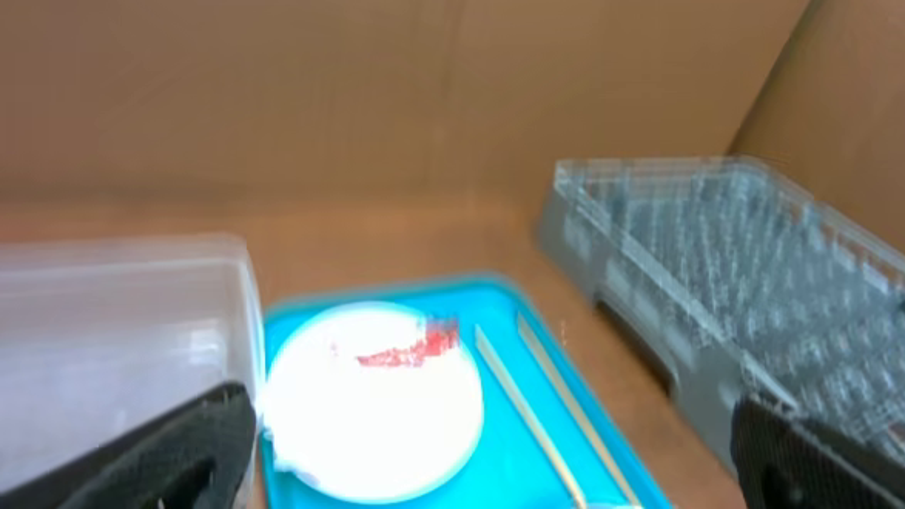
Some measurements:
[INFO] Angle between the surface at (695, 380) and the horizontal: 88 degrees
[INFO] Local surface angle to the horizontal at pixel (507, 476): 0 degrees
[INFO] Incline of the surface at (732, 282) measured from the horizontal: 2 degrees
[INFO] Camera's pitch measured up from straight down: 54 degrees
